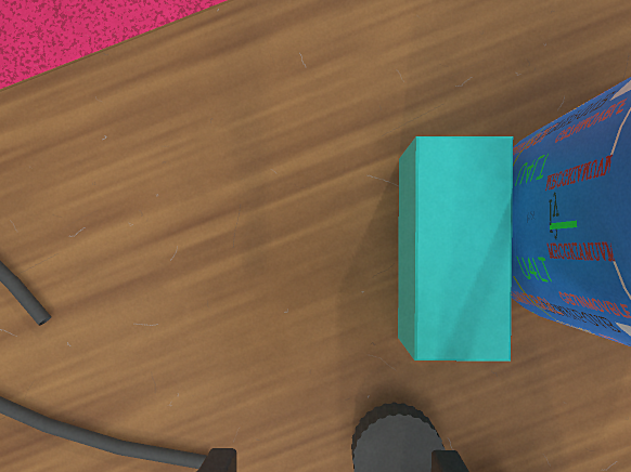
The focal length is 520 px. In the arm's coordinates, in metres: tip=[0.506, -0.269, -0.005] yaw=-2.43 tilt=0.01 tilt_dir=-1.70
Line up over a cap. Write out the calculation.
Cap: at (395, 454)
Where the gripper would land: (333, 412)
Gap right in the image ≈ 0.022 m
Gap up in the image ≈ -0.010 m
Image right, in the arm's axes = (cos(yaw), sin(yaw)) = (cos(-2.43), sin(-2.43)) = (-0.757, -0.653)
Image up, in the arm's axes = (-sin(yaw), cos(yaw)) = (0.653, -0.757)
Move = gap right * image right + gap up * image up = 0.022 * (-0.757, -0.653) + (-0.010) * (0.653, -0.757) = (-0.023, -0.007) m
New position = tip + move = (0.506, -0.269) + (-0.023, -0.007) = (0.483, -0.276) m
Distance to move = sqrt((-0.023)^2 + (-0.007)^2) = 0.024 m
Lined up before moving (within 0.02 m)? 0.024 >= 0.02, so no
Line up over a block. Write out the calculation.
Block: at (455, 248)
Where the gripper would land: (333, 412)
Gap right in the image ≈ 0.036 m
Gap up in the image ≈ 0.062 m
Image right, in the arm's axes = (cos(yaw), sin(yaw)) = (cos(-2.43), sin(-2.43)) = (-0.757, -0.653)
Image up, in the arm's axes = (-sin(yaw), cos(yaw)) = (0.653, -0.757)
Move = gap right * image right + gap up * image up = 0.036 * (-0.757, -0.653) + 0.062 * (0.653, -0.757) = (0.013, -0.070) m
New position = tip + move = (0.506, -0.269) + (0.013, -0.070) = (0.519, -0.339) m
Distance to move = sqrt(0.013^2 + (-0.070)^2) = 0.071 m
Lined up before moving (within 0.02 m)? 0.071 >= 0.02, so no
